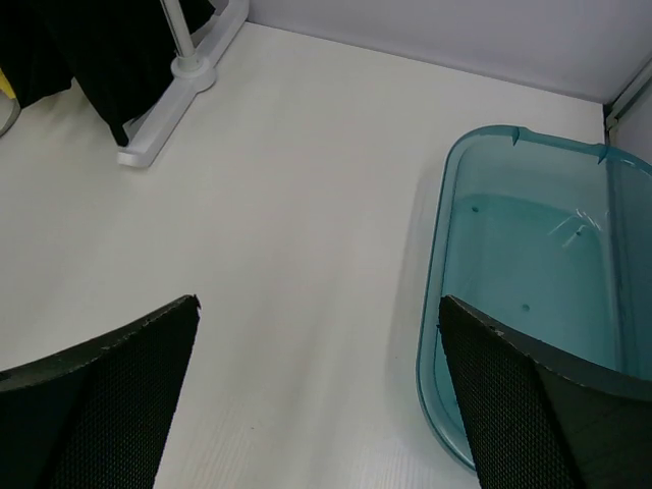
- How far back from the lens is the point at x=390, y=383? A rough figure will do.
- 40 cm
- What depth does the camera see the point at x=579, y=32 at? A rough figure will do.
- 56 cm
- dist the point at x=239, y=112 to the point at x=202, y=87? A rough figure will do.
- 7 cm
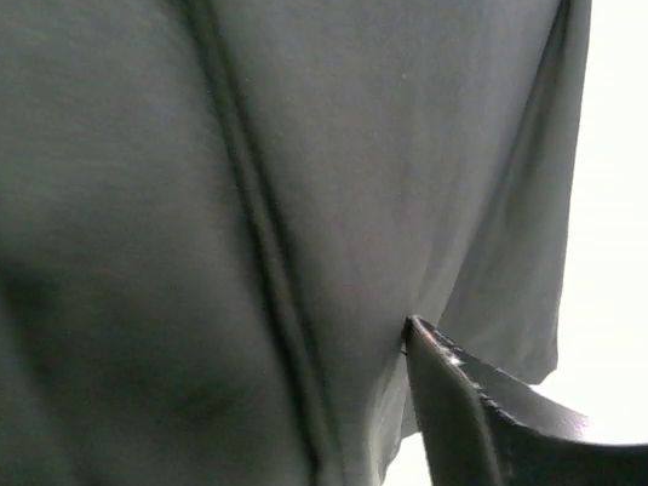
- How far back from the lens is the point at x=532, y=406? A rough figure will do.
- 8 cm
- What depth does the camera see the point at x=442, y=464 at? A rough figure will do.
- 9 cm
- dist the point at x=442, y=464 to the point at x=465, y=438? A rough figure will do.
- 2 cm
